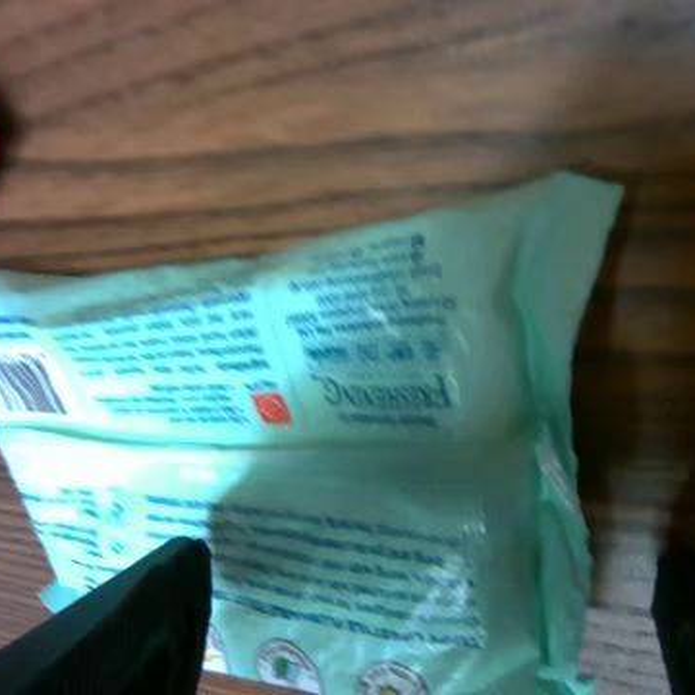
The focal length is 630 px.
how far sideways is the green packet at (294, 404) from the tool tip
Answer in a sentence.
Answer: The arm's lateral step to align the jaws with the green packet at (294, 404) is 20 millimeters to the left.
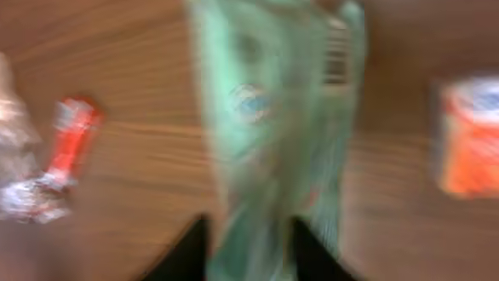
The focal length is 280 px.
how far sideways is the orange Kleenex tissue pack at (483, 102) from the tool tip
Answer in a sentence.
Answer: The arm's lateral step to align the jaws with the orange Kleenex tissue pack at (483, 102) is 132 millimeters to the right.
